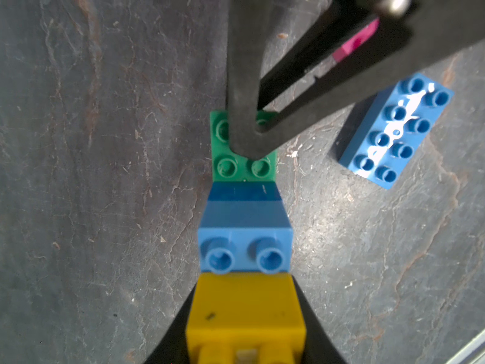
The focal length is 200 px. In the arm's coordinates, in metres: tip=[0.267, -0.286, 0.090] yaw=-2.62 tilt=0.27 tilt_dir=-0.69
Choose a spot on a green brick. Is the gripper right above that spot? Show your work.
Green brick: at (226, 166)
Spot straight below the gripper: (251, 219)
Gap right in the image ~ -0.009 m
Gap up in the image ~ 0.053 m
Image right, in the arm's axes = (cos(yaw), sin(yaw)) = (cos(-2.62), sin(-2.62)) = (-0.867, -0.498)
Image up, in the arm's axes = (-sin(yaw), cos(yaw)) = (0.498, -0.867)
Move = gap right * image right + gap up * image up = -0.009 * (-0.867, -0.498) + 0.053 * (0.498, -0.867) = (0.034, -0.041) m
New position = tip + move = (0.267, -0.286) + (0.034, -0.041) = (0.301, -0.327) m
Distance to move = sqrt(0.034**2 + (-0.041)**2) = 0.053 m
Lined up (within 0.02 m)? 0.053 >= 0.02, so no
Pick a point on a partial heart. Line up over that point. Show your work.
Partial heart: at (245, 217)
Spot straight below the gripper: (251, 219)
Gap right in the image ~ 0.002 m
Gap up in the image ~ 0.042 m
Image right, in the arm's axes = (cos(yaw), sin(yaw)) = (cos(-2.62), sin(-2.62)) = (-0.867, -0.498)
Image up, in the arm's axes = (-sin(yaw), cos(yaw)) = (0.498, -0.867)
Move = gap right * image right + gap up * image up = 0.002 * (-0.867, -0.498) + 0.042 * (0.498, -0.867) = (0.019, -0.037) m
New position = tip + move = (0.267, -0.286) + (0.019, -0.037) = (0.286, -0.323) m
Distance to move = sqrt(0.019**2 + (-0.037)**2) = 0.042 m
Already lined up (within 0.02 m)? 0.042 >= 0.02, so no
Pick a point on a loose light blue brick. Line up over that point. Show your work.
Loose light blue brick: at (392, 132)
Spot straight below the gripper: (251, 219)
Gap right in the image ~ 0.089 m
Gap up in the image ~ 0.067 m
Image right, in the arm's axes = (cos(yaw), sin(yaw)) = (cos(-2.62), sin(-2.62)) = (-0.867, -0.498)
Image up, in the arm's axes = (-sin(yaw), cos(yaw)) = (0.498, -0.867)
Move = gap right * image right + gap up * image up = 0.089 * (-0.867, -0.498) + 0.067 * (0.498, -0.867) = (-0.044, -0.102) m
New position = tip + move = (0.267, -0.286) + (-0.044, -0.102) = (0.223, -0.388) m
Distance to move = sqrt((-0.044)**2 + (-0.102)**2) = 0.111 m
Already lined up (within 0.02 m)? 0.111 >= 0.02, so no
